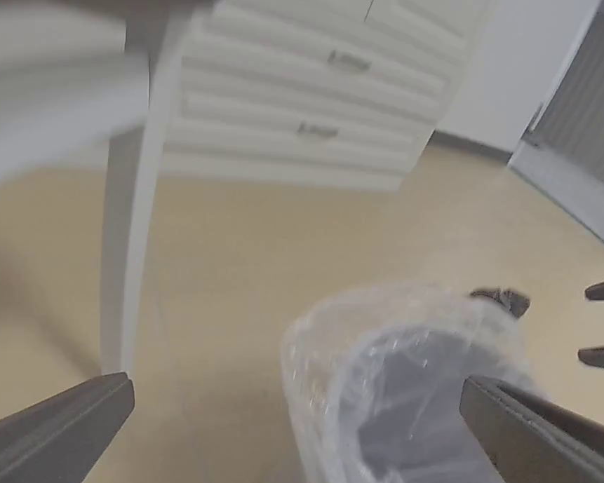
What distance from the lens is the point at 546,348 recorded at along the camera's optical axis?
769 mm

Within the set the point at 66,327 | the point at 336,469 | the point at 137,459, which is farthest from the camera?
the point at 66,327

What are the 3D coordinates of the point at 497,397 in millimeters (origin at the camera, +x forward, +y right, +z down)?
(83, 49, 40)

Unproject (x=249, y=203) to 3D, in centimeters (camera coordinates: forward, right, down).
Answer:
(80.2, -11.7, -8.4)

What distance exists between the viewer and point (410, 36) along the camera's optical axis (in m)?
0.765

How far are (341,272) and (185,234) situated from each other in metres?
0.310

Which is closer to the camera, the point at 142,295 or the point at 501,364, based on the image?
the point at 501,364

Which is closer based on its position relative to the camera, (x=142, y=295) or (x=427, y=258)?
(x=142, y=295)

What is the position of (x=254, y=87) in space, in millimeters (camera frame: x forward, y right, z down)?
(701, -96, -315)

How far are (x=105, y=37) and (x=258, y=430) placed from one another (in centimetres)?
65.2

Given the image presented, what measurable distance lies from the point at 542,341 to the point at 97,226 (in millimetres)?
1002

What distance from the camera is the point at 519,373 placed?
29.3cm

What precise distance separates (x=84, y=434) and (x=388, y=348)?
239 mm

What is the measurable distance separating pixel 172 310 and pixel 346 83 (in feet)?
1.993

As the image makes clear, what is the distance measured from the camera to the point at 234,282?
0.601 metres

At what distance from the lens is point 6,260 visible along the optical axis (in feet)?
1.457

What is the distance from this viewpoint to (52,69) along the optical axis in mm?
112

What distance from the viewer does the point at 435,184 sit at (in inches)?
54.39

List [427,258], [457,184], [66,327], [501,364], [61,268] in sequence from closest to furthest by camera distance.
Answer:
[501,364] < [66,327] < [61,268] < [427,258] < [457,184]

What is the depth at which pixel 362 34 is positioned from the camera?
2.329 feet

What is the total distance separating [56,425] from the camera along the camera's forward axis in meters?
0.061

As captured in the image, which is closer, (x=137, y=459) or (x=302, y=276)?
(x=137, y=459)

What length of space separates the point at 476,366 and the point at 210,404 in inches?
11.96
